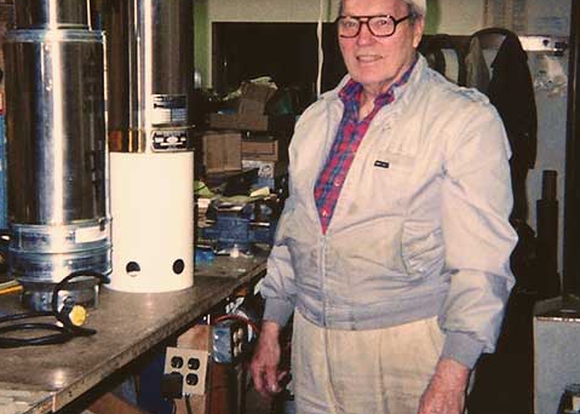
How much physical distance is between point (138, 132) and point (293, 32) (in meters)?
4.47

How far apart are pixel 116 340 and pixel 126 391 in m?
1.68

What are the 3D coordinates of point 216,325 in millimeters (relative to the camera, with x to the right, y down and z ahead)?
(-259, 413, 3011)

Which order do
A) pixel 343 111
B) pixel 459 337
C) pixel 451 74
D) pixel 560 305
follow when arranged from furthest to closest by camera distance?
pixel 451 74 > pixel 560 305 > pixel 343 111 > pixel 459 337

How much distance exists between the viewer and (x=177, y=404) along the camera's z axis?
260 centimetres

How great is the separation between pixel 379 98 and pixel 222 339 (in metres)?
1.21

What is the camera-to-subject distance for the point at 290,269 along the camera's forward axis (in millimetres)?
2410

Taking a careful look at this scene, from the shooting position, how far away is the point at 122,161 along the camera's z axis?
7.87 feet

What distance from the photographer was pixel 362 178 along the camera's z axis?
2.15 meters

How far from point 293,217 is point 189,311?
0.37 m

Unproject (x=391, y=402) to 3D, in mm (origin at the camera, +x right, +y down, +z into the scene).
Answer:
(253, 486, 2156)

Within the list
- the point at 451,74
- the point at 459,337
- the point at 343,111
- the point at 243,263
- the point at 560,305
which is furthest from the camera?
the point at 451,74

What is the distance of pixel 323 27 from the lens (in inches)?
252

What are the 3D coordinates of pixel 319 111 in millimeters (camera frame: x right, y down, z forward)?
(82, -269, 2407)

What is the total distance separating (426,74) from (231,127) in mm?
2782

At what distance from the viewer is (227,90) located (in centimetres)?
694

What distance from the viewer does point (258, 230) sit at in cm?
310

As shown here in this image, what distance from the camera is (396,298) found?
212cm

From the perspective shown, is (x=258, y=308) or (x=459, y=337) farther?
(x=258, y=308)

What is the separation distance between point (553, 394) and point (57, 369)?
3.31 meters

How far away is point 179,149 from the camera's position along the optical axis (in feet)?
8.01

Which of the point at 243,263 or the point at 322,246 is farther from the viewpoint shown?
the point at 243,263

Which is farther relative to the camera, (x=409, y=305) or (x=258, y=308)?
(x=258, y=308)
